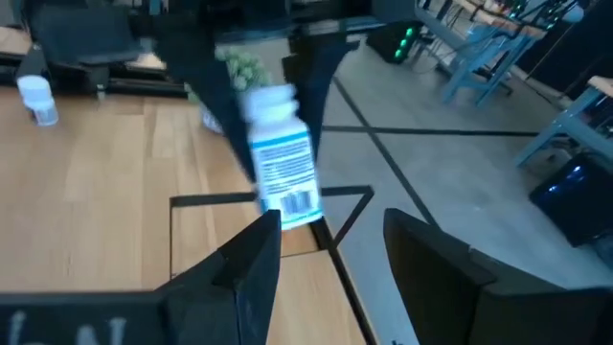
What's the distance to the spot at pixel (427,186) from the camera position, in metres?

It's about 2.088 metres away.

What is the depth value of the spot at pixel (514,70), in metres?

Around 4.638 metres.

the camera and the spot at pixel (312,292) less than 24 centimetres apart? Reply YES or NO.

NO

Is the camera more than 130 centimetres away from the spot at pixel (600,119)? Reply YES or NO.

YES

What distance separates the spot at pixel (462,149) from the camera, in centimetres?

The spot at pixel (462,149) sits about 261.0 centimetres away.

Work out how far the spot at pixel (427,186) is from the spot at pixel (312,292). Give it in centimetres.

190.0 centimetres

